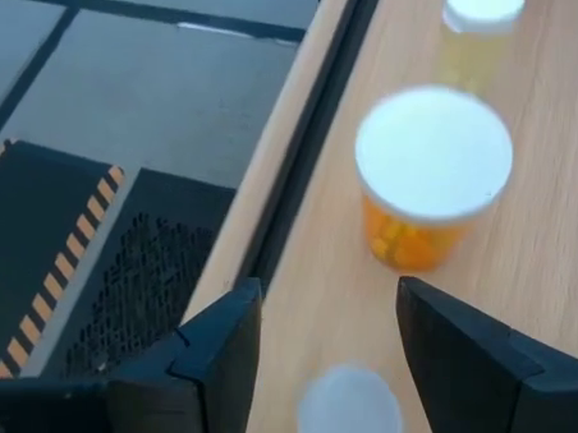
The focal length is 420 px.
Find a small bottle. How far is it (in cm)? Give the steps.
Pixel: (481, 12)
Opposite edges: (441, 33), (507, 45)
Size in pixels = √((507 - 441)² + (45 - 33)²) = 67 px
Actual size ≈ 2.4 cm
Depth = focal length × actual size / size in pixels = 420 × 2.4 / 67 = 15.0 cm
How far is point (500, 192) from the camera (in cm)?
11.2
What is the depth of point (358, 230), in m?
0.181
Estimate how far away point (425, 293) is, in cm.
9.3
